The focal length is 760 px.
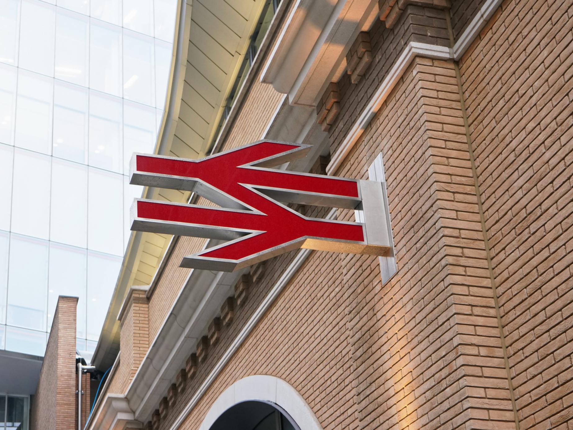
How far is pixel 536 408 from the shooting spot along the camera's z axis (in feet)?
14.9

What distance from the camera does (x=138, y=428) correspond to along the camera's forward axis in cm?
1459

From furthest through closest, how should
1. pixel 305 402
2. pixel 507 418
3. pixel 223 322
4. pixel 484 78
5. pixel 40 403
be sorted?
pixel 40 403 → pixel 223 322 → pixel 305 402 → pixel 484 78 → pixel 507 418

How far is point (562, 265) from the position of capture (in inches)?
178

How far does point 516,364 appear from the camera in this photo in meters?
4.81

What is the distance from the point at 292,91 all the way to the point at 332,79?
43 cm

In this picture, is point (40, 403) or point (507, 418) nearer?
point (507, 418)

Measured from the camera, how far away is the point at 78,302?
118ft

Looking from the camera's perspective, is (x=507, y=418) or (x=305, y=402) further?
(x=305, y=402)

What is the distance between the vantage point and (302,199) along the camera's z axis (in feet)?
20.5

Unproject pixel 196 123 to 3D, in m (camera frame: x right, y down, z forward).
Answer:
(-1.84, -1.85, 15.38)

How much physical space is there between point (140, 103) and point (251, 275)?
111 ft

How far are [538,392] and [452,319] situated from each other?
72cm

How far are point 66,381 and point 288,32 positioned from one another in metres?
17.9

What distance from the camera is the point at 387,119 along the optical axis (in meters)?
6.30

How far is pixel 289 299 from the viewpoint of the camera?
9000 mm

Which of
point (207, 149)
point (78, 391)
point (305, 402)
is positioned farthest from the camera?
point (78, 391)

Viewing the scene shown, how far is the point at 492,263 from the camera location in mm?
5239

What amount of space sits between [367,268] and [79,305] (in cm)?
3132

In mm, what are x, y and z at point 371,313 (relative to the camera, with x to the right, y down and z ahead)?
(700, 807, 6208)

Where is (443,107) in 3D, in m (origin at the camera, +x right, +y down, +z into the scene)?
(1.21, -0.82, 5.82)

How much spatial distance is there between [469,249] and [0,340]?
1163 inches
